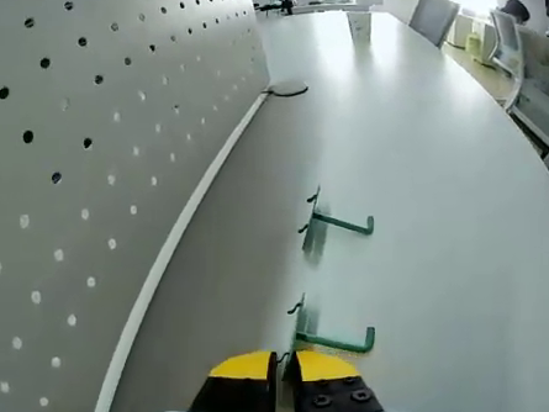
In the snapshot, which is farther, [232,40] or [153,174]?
[232,40]

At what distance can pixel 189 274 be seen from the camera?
0.163 metres

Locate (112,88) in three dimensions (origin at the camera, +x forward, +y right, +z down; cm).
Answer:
(11.6, -9.1, -6.9)

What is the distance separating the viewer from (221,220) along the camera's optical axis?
0.630ft

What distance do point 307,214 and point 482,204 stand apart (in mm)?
140

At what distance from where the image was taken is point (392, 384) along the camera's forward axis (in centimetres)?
9.5

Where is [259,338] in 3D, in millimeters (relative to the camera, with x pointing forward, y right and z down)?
(126, -8, 70)

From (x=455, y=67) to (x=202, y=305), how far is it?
22.80 inches

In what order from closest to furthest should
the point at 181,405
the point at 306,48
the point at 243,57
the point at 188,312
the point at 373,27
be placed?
the point at 181,405
the point at 188,312
the point at 243,57
the point at 306,48
the point at 373,27

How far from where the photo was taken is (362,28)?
542mm

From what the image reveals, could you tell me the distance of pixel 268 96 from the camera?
0.343 m

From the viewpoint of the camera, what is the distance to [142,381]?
0.114m

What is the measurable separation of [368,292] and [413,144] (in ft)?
0.511

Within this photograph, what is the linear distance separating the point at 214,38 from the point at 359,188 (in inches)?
7.48

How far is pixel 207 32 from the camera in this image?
0.637 ft

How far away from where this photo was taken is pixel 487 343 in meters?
0.091

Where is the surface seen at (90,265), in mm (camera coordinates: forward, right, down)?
(111, -99, 29)

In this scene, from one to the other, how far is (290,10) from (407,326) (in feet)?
7.075

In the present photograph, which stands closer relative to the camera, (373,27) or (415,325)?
(415,325)

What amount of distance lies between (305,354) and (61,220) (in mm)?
128

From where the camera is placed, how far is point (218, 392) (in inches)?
2.54

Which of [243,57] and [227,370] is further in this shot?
[243,57]

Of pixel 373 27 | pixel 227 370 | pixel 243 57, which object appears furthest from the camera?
pixel 373 27
